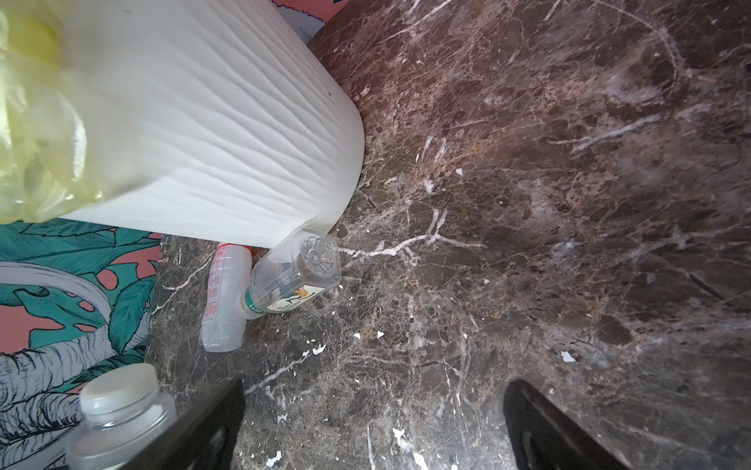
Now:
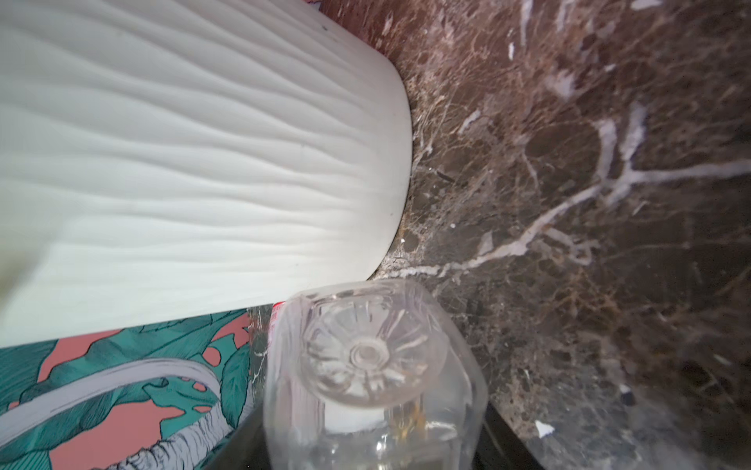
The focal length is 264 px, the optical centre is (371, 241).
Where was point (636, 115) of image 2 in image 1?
[444, 213]
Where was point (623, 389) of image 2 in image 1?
[411, 316]
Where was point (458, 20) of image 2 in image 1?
[401, 123]
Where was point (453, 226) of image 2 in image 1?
[368, 231]
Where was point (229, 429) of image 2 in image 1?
[112, 353]
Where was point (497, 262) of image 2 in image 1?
[383, 256]
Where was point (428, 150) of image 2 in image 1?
[367, 184]
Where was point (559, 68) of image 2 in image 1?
[430, 179]
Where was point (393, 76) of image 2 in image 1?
[360, 127]
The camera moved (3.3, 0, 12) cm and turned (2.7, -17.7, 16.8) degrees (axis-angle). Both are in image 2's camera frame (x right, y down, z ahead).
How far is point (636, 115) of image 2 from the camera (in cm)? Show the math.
In image 1: (444, 213)
Lens distortion: small, but non-square pixels can throw off triangulation
Estimated depth ≈ 9.8 cm
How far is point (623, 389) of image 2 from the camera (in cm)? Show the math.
In image 1: (411, 316)
Lens distortion: small, but non-square pixels can throw off triangulation
Estimated depth ≈ 10.0 cm
